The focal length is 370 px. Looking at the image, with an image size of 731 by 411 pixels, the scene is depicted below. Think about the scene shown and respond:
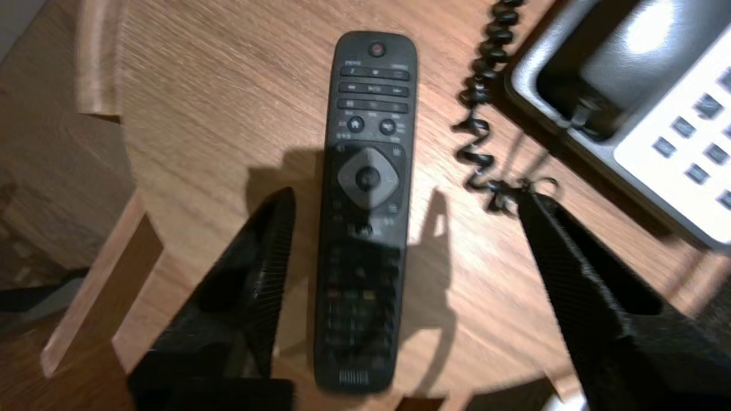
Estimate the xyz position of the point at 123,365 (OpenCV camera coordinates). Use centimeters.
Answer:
(-21.2, 13.8, 32.0)

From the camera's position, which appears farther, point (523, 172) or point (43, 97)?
point (43, 97)

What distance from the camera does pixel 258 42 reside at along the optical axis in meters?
0.23

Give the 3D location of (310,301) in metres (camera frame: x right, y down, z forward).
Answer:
(-0.034, 0.057, 0.225)

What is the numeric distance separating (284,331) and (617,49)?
0.23 metres

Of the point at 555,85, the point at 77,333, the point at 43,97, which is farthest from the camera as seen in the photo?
the point at 43,97

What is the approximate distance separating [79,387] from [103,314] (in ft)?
0.19

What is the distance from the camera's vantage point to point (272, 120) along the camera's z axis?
0.23m

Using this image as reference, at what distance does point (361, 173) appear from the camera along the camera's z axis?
20.9 cm

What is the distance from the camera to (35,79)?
31.76 inches

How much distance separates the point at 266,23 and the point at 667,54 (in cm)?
21.6

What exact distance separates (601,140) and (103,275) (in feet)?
1.06

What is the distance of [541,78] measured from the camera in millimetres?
187

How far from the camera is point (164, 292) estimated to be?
328 millimetres

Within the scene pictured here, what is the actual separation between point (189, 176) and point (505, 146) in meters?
0.20

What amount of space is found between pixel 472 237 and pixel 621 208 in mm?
92

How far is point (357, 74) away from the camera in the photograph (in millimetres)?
214

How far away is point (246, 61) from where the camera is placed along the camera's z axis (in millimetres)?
231

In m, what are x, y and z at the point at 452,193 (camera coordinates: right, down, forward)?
(0.053, -0.009, 0.225)

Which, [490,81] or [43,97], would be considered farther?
[43,97]

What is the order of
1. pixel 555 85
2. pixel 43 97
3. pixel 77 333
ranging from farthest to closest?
pixel 43 97, pixel 77 333, pixel 555 85

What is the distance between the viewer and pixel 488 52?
0.21m

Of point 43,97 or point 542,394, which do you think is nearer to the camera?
point 542,394
